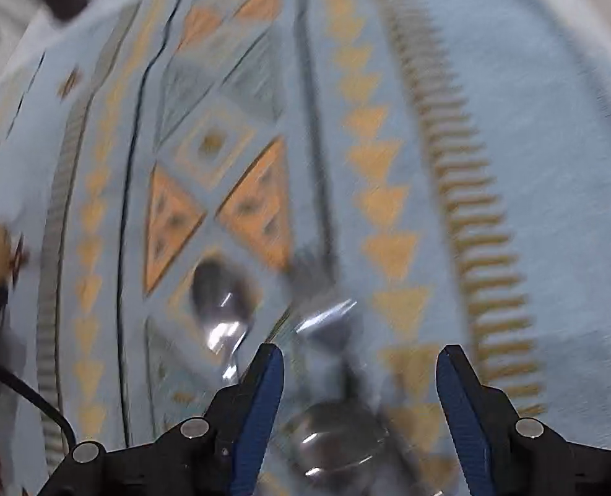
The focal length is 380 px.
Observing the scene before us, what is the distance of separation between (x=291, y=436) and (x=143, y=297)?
4.43 inches

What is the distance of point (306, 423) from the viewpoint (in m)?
0.157

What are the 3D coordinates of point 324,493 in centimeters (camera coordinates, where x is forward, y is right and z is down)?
(14.8, 0.5, 11.2)

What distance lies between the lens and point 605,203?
15.3 centimetres

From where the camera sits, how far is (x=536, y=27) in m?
0.200

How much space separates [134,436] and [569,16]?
1.342ft

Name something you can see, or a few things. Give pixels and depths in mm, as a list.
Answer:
- fork [324,308]: 176 mm
- large spoon [338,444]: 151 mm

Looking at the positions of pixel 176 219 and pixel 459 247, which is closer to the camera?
pixel 459 247

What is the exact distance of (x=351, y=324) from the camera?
171mm

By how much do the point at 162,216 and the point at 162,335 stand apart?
0.070m

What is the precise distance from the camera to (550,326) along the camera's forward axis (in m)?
0.145

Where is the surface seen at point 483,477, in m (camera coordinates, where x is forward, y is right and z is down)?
(0.057, 0.032, 0.044)

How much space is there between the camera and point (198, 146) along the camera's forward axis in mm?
227

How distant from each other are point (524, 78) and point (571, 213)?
93 mm

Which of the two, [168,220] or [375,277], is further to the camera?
[168,220]

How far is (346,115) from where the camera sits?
208 mm

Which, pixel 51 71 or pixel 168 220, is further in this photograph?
pixel 51 71

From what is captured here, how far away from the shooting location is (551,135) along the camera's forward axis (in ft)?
0.566
